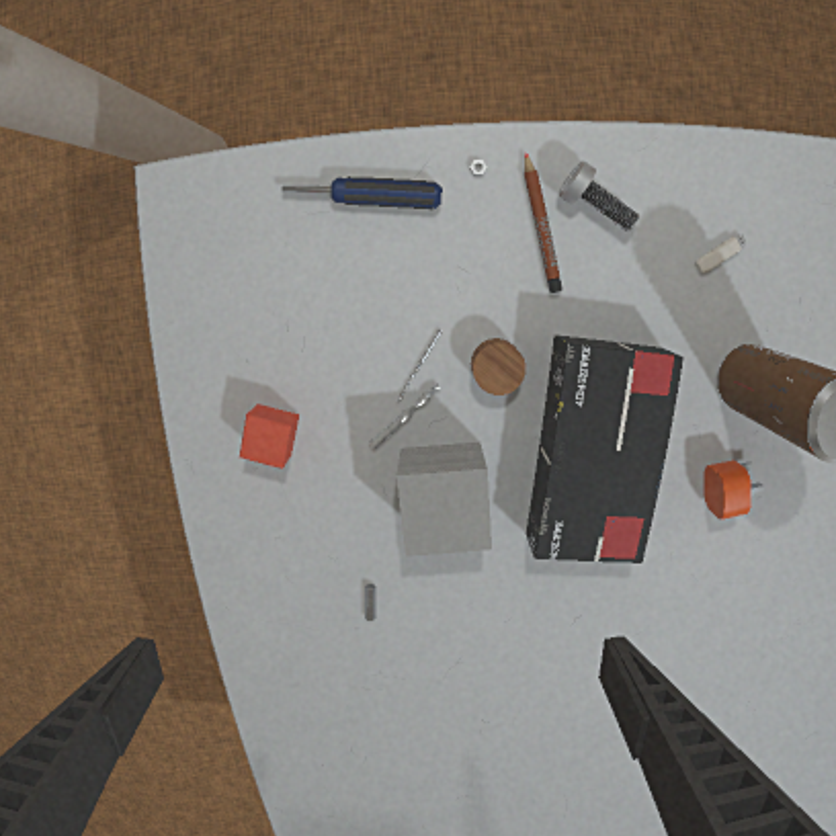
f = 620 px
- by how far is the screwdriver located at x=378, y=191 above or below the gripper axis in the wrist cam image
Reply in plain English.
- Jog 5.3 inches up.
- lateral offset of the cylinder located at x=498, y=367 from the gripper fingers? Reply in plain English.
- Close to 2.6 inches right.
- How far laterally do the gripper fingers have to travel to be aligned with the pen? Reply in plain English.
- 3.8 inches right, more or less.
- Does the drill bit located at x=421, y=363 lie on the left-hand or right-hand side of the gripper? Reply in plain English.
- I'd say right.
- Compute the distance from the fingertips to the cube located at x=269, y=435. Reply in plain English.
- The cube located at x=269, y=435 is 11.9 inches away.
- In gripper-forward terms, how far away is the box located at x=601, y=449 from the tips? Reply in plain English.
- About 10.7 inches.
